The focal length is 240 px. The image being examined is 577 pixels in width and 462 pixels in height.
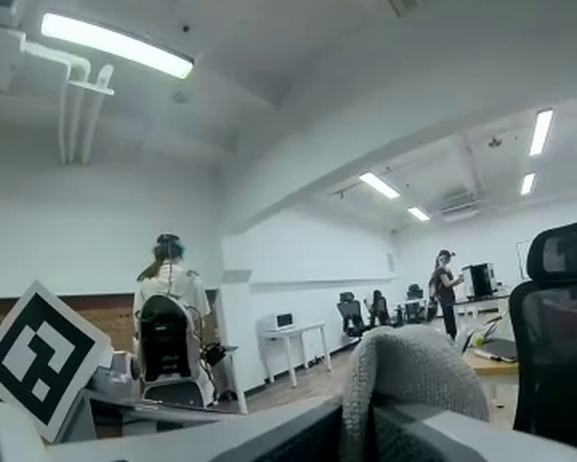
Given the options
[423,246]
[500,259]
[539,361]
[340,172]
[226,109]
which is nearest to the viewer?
[539,361]

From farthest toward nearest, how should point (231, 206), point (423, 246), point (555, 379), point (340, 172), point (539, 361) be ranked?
point (423, 246) → point (231, 206) → point (340, 172) → point (539, 361) → point (555, 379)

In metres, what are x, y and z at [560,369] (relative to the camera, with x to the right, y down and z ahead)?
(0.668, 0.330, 0.290)

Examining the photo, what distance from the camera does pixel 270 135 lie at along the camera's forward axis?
2.787 metres

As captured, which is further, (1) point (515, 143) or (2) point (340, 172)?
(1) point (515, 143)

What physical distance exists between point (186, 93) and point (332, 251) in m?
3.560

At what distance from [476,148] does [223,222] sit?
4266 millimetres

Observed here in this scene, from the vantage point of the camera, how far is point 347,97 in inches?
80.67

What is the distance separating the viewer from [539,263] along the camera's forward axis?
0.435m

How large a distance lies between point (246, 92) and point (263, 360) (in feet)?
10.690

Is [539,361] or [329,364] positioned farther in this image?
[329,364]

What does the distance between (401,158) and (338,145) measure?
7.852 feet

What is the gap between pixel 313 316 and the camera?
13.089ft

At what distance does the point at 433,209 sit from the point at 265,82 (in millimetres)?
4758

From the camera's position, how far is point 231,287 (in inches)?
124.29

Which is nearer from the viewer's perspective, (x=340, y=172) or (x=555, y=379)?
(x=555, y=379)

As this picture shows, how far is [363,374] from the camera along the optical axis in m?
0.084

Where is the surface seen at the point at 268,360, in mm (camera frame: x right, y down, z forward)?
(-355, 1793, 3168)

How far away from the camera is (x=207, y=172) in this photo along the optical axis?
346.1 cm

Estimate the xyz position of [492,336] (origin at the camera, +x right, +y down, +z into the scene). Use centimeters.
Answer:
(82.2, 41.3, 68.8)

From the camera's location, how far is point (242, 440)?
5.8 cm

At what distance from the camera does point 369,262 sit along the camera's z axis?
5360 millimetres

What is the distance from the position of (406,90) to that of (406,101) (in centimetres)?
10.4
